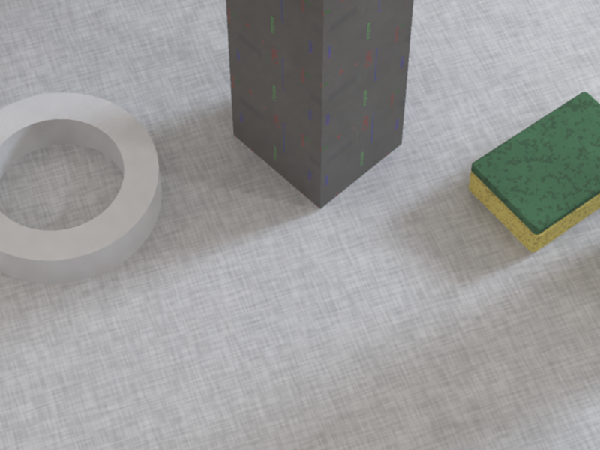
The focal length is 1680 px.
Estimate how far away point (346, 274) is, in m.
0.927
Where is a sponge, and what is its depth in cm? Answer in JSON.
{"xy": [544, 174], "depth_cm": 93.4}
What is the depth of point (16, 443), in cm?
87.1
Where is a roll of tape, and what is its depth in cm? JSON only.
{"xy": [108, 229], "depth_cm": 91.5}
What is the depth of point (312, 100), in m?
0.874
